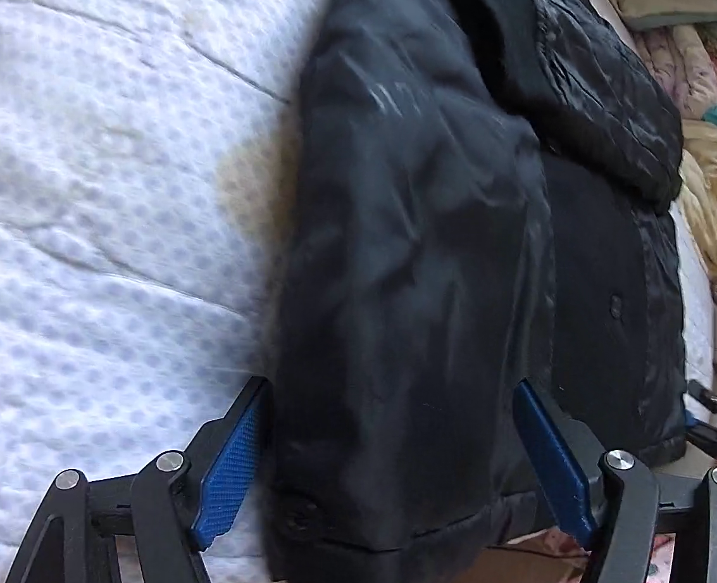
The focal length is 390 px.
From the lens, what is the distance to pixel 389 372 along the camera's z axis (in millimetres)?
100

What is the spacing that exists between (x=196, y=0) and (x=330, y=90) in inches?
3.06

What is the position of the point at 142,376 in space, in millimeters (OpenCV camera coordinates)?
(-56, 22, 87)

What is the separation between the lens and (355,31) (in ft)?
0.342

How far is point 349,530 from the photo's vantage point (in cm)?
8.8

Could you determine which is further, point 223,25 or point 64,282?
point 223,25

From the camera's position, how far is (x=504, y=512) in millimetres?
143

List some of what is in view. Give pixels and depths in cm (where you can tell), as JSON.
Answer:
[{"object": "white quilted mattress", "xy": [57, 137]}, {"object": "black padded jacket", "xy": [436, 207], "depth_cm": 12.4}]

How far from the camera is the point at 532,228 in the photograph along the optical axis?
171 mm

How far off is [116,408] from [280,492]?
0.050m

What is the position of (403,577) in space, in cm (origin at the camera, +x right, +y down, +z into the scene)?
(1.1, 8.6, 9.3)

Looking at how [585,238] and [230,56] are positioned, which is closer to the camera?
[230,56]

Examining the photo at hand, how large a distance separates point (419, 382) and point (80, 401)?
95 millimetres

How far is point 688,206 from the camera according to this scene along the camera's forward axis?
1.840 feet

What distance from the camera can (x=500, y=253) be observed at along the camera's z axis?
15.0 centimetres

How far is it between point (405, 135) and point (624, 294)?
0.229 meters

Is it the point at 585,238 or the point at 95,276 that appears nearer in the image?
the point at 95,276

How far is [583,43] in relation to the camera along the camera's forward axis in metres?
0.209
